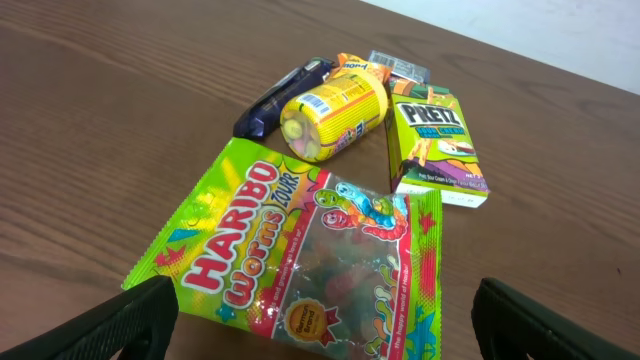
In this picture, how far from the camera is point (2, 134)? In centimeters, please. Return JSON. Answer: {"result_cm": 24.4}
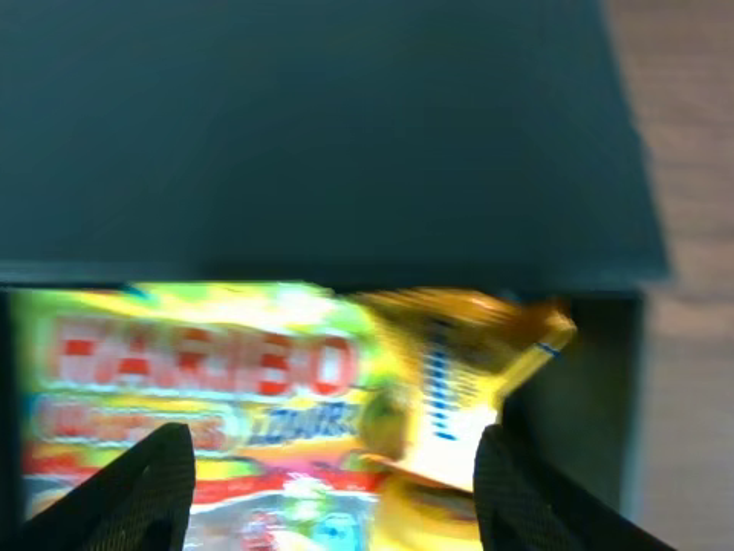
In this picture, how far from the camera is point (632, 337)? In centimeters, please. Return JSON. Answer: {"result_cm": 12.0}
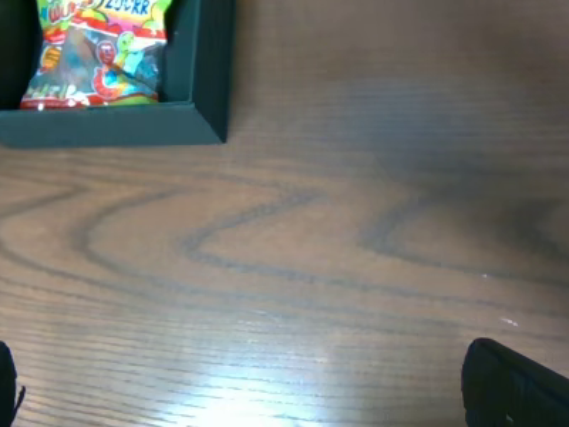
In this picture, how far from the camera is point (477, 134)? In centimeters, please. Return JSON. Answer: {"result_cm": 34.5}
